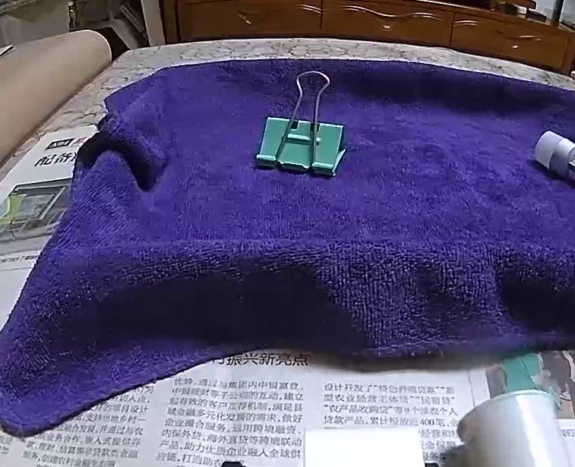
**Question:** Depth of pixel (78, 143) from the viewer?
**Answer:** Pixel (78, 143) sits 30.7 centimetres from the camera.

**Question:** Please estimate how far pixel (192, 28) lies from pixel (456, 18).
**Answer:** Measured point to point, pixel (192, 28) and pixel (456, 18) are 113.6 centimetres apart.

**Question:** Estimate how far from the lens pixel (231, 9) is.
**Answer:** Looking through the camera, pixel (231, 9) is about 188.6 centimetres away.

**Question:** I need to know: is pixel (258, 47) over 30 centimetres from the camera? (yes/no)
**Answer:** yes

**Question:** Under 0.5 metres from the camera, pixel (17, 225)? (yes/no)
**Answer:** yes

